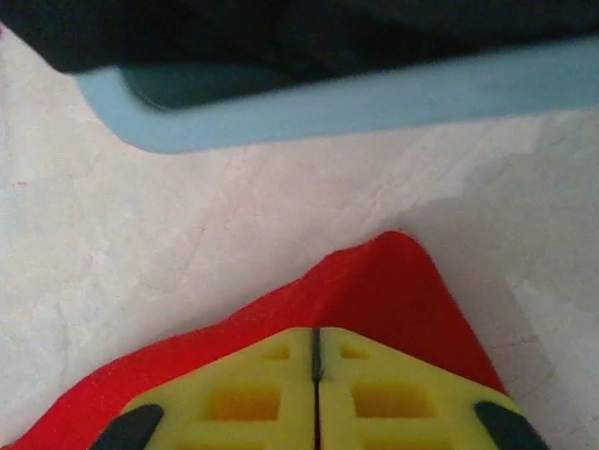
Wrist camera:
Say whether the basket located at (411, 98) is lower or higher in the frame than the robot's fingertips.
Higher

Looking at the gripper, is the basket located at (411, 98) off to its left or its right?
Right

